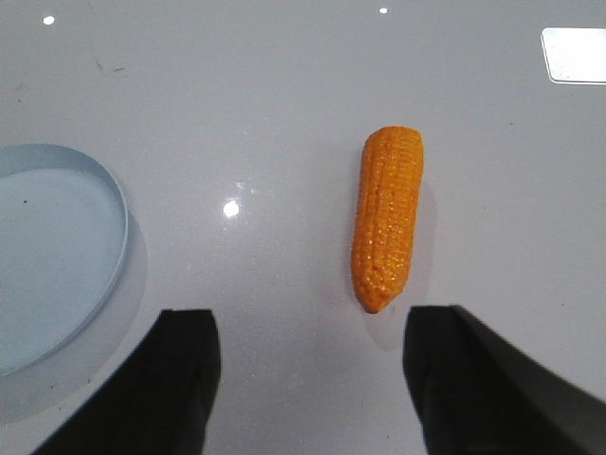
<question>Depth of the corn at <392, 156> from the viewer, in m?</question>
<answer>0.319 m.</answer>
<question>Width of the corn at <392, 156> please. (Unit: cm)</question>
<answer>3.7 cm.</answer>
